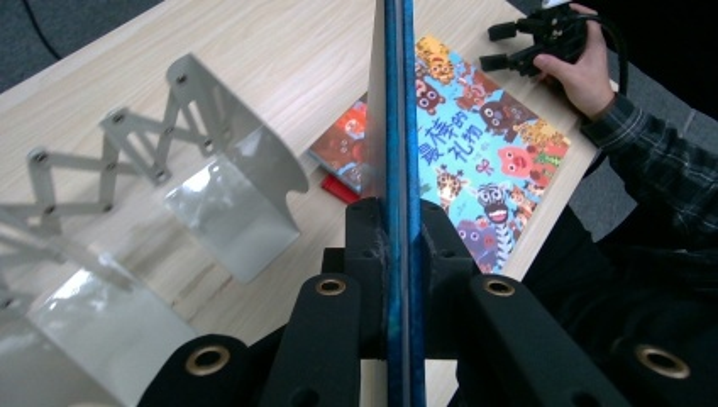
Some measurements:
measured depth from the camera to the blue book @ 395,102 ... 9.5 centimetres
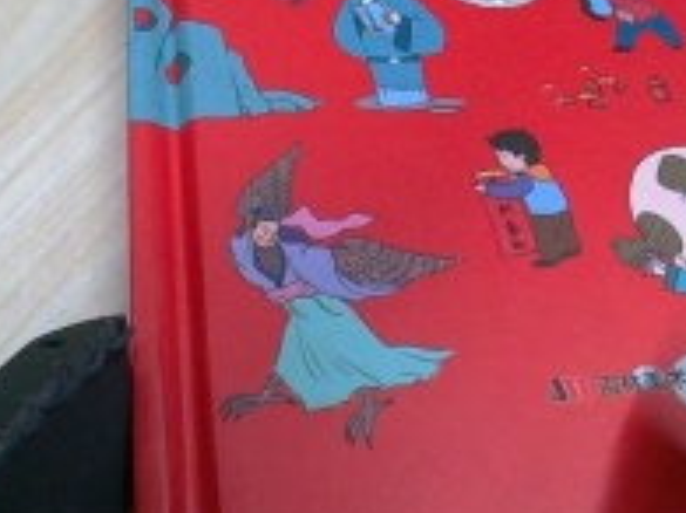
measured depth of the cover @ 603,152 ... 11.9 centimetres
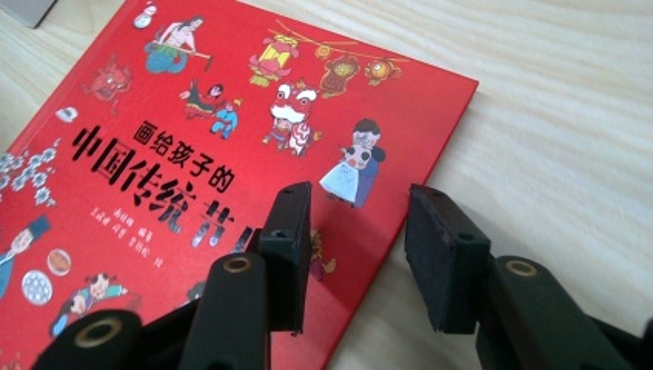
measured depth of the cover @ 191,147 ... 12.7 centimetres
